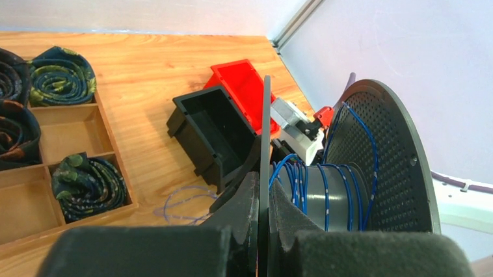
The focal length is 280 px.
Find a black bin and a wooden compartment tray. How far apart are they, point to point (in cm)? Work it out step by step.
Black bin: at (211, 129), depth ≈ 59.4 cm
Wooden compartment tray: at (25, 224), depth ≈ 34.7 cm
Gap across the image ≈ 22.8 cm
Depth gap = 59.4 − 34.7 = 24.7 cm
Straight-line distance = √(gap across the image² + depth gap²) = √(22.8² + 24.7²) = 33.6 cm
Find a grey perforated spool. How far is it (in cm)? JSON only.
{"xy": [404, 211], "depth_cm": 12.2}
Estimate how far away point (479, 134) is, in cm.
68.1
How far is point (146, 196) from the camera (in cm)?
45.6
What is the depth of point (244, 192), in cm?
11.3
